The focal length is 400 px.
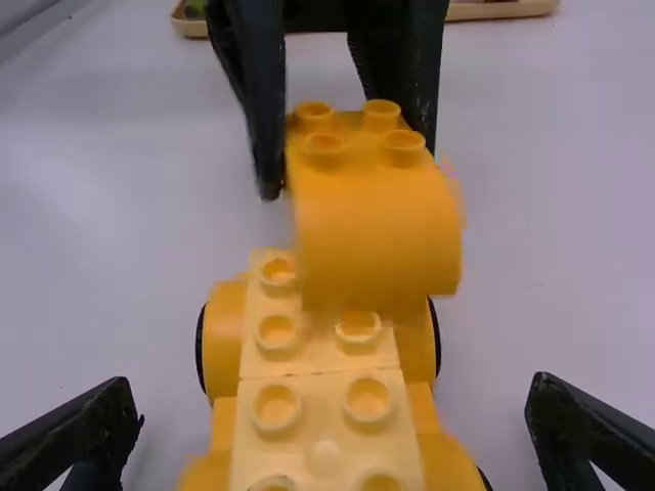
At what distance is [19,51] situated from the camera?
1.151 feet

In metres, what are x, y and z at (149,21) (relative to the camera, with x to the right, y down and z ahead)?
(-0.188, -0.240, 0.417)

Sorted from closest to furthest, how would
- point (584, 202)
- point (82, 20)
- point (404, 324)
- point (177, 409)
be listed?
point (404, 324)
point (177, 409)
point (584, 202)
point (82, 20)

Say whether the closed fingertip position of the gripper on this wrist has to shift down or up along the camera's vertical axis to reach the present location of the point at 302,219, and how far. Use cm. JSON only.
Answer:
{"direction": "up", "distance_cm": 4.1}

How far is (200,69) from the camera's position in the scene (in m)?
0.31

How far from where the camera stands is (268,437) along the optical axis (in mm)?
68

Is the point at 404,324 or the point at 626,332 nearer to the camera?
the point at 404,324

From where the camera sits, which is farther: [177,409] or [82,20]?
[82,20]

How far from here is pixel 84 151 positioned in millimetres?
224

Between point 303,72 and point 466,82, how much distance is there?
11.8cm

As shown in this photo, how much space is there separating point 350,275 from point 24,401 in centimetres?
10.9

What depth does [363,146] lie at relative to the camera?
9.2 centimetres

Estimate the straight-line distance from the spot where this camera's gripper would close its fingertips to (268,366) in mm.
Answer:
25

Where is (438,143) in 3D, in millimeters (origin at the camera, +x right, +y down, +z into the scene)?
(60, -58, 218)

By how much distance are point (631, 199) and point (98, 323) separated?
222 millimetres

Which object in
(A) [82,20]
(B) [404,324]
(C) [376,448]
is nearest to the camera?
(C) [376,448]

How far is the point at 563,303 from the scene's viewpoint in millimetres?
136

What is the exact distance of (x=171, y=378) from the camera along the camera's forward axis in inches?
4.75

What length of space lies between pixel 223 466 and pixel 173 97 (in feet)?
0.87

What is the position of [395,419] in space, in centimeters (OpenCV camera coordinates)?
(1.2, 3.0, 7.0)

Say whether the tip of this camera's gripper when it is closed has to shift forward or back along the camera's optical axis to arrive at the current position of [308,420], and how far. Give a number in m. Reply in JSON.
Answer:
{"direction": "back", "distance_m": 0.025}

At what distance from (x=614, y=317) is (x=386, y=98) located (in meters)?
0.10

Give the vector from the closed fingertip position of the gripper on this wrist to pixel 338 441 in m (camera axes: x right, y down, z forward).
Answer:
(0.001, -0.003, -0.028)

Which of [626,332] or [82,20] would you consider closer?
[626,332]

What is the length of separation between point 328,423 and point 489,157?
0.18 metres

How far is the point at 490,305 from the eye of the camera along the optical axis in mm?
137

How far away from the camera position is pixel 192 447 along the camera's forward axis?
10.6cm
